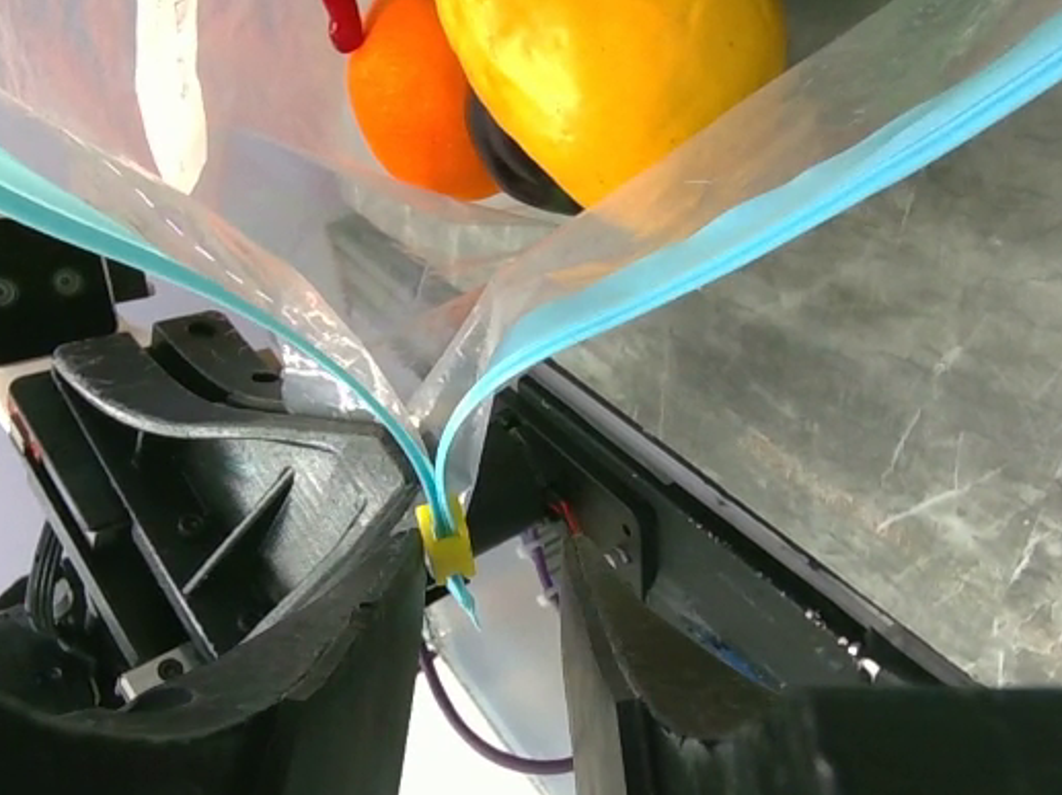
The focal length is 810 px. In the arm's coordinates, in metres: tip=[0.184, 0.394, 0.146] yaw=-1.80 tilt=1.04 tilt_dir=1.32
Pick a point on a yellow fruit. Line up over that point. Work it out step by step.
Yellow fruit: pixel (670, 35)
Spot straight below the gripper: (972, 318)
Error right in the image ~ -0.038 m
Error up in the image ~ 0.066 m
Image right, in the arm's axes = (cos(yaw), sin(yaw)) = (cos(-1.80), sin(-1.80)) = (-0.227, -0.974)
Image up, in the arm's axes = (-sin(yaw), cos(yaw)) = (0.974, -0.227)
Move = error right * image right + error up * image up = -0.038 * (-0.227, -0.974) + 0.066 * (0.974, -0.227) = (0.073, 0.022) m
Goal = tip + move = (0.184, 0.394) + (0.073, 0.022) = (0.257, 0.416) m
Distance to move = sqrt(0.073**2 + 0.022**2) = 0.076 m
Lined up to begin with (within 0.02 m)? 0.076 >= 0.02, so no
